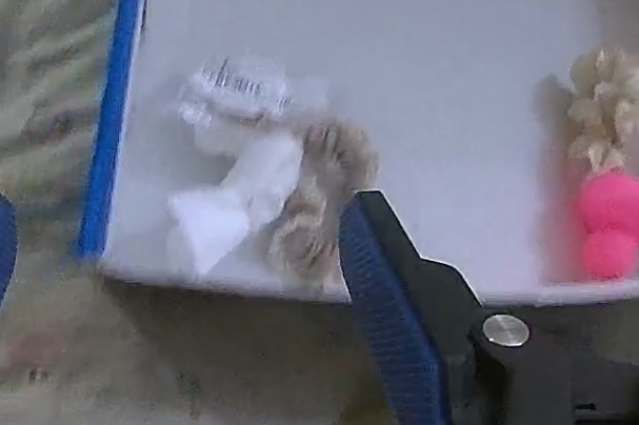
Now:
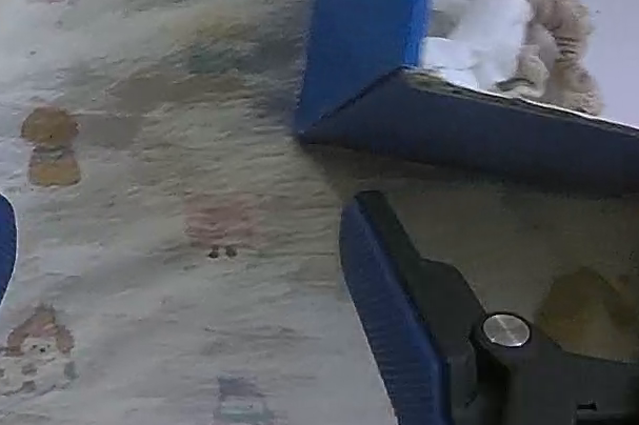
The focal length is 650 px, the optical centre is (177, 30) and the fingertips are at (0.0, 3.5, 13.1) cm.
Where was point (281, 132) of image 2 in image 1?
[82, 272]
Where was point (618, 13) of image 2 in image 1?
[417, 128]
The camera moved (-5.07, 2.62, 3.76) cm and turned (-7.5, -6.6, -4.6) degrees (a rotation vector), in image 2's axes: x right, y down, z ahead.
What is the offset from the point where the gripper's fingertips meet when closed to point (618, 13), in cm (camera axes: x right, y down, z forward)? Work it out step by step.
Same point in image 1: (417, 128)
Lens distortion: too large to triangulate
Estimated depth ≈ 23.5 cm
Right of the camera ≈ 19.2 cm
Down from the camera ≈ -0.7 cm
Offset = (right, down, depth) - fingertips = (19.2, -0.7, 23.5) - (0.0, 3.5, 13.1) = (19.2, -4.2, 10.4) cm
Between the fingers? no
